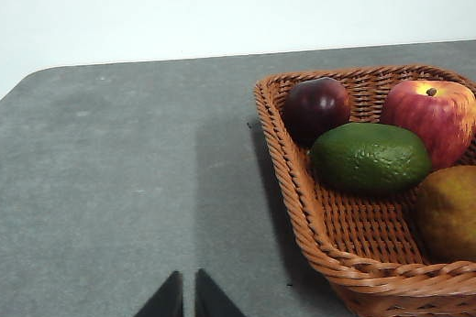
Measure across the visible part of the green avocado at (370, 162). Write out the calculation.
Physical span ~ 5.5 cm
Endpoints: (370, 123), (370, 194)
Span in pixels = 194 - 123 = 71 px
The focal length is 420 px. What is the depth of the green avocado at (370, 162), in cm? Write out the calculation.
Distance from the camera = focal length * physical span / span in pixels = 420 * 5.5 / 71 = 32.5 cm
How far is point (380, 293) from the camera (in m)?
0.194
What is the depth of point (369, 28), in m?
0.689
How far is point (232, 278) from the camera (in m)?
0.278
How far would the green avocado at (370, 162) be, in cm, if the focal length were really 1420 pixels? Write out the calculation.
Distance from the camera = focal length * physical span / span in pixels = 1420 * 5.5 / 71 = 110.0 cm
